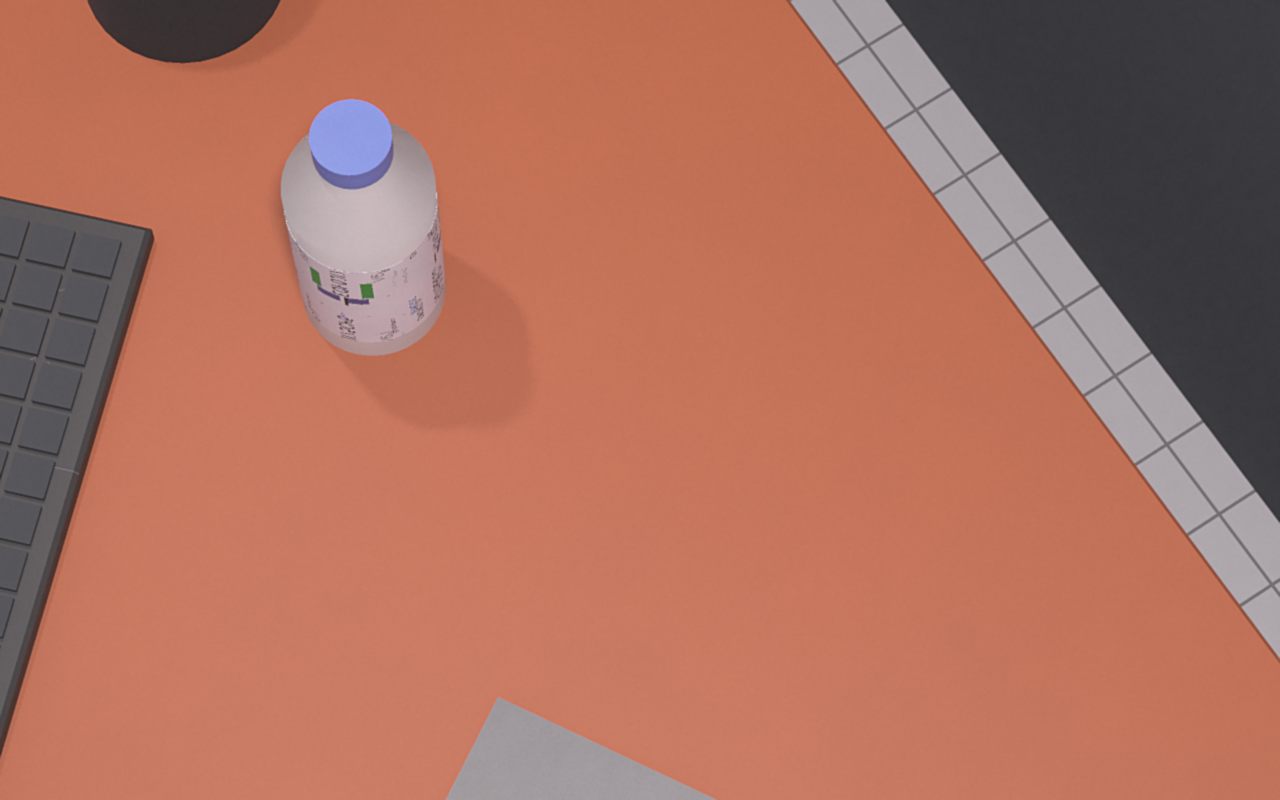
Q: What's the depth to the spot at (302,155)?
a. 2.80 m
b. 1.31 m
A: b. 1.31 m
Q: From this vantage point, how far off is the bottle at (364,230)?
a. 1.31 m
b. 2.81 m
c. 0.61 m
A: a. 1.31 m
Q: Let me check the distance from the bottle at (364,230) to the spot at (302,155).
a. 0.04 m
b. 0.02 m
A: a. 0.04 m
Q: Say the depth of the spot at (31,590).
a. 2.62 m
b. 0.71 m
c. 1.36 m
d. 5.05 m
A: c. 1.36 m
Q: Compute the depth of the spot at (922,497) in camera coordinates.
a. 1.40 m
b. 0.83 m
A: a. 1.40 m
Q: If I'm looking through this camera, how far away is the spot at (599,205)?
a. 1.44 m
b. 2.99 m
c. 0.69 m
d. 0.33 m
A: a. 1.44 m
